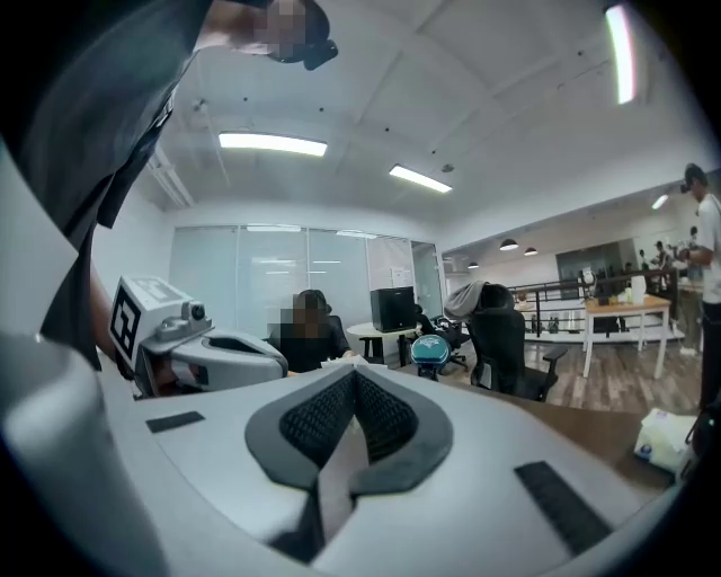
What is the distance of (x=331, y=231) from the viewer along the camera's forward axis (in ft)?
9.479

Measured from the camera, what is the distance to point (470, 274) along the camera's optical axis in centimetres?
604.6

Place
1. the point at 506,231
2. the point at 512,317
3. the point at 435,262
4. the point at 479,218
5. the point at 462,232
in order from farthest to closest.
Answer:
the point at 435,262 > the point at 462,232 > the point at 479,218 > the point at 506,231 > the point at 512,317

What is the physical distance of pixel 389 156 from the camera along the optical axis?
2631 millimetres

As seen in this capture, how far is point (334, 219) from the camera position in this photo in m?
2.932

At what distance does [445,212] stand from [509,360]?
401.6 centimetres

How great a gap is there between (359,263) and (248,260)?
1836 millimetres

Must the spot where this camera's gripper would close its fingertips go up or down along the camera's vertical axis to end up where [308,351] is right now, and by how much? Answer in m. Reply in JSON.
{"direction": "down", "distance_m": 0.426}

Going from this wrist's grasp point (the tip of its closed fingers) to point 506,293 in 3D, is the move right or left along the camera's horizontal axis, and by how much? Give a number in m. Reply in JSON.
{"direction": "right", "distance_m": 0.806}

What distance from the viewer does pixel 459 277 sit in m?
5.940

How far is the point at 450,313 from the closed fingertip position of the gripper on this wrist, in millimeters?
1044

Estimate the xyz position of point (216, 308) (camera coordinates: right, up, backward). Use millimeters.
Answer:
(-2033, -341, -2003)

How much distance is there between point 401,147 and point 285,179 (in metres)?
2.108

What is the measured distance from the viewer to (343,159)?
102.27 inches

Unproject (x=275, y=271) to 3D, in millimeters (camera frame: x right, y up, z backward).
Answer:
(-1274, 201, -2425)

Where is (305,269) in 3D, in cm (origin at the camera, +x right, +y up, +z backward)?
(-85.1, 22.9, -262.6)

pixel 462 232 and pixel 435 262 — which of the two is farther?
pixel 435 262

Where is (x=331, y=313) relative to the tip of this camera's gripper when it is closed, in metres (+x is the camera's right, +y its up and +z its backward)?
(-0.442, -0.424, -2.599)

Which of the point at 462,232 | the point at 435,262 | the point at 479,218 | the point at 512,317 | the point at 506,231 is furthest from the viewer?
the point at 435,262

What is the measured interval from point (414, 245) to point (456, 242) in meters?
1.036

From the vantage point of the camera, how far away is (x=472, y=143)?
2209mm

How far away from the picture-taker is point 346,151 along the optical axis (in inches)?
96.31

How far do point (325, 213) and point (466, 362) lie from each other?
3.389 m

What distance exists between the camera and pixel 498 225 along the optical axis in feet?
8.926

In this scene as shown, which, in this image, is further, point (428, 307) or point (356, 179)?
point (428, 307)

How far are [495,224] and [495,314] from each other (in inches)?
122.44

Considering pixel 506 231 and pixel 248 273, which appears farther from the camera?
pixel 506 231
